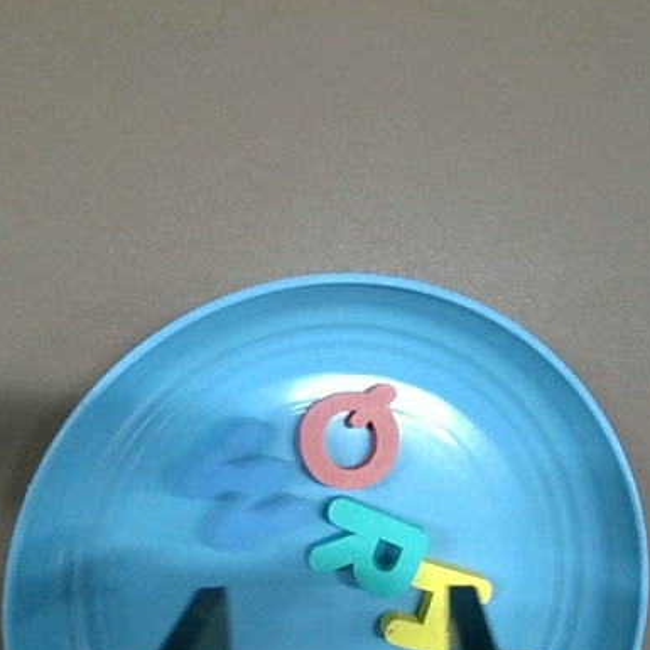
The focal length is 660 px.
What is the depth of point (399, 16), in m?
0.22
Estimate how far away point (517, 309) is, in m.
0.23
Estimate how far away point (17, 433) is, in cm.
19.9
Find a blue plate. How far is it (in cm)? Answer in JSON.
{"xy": [171, 488], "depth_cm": 20.1}
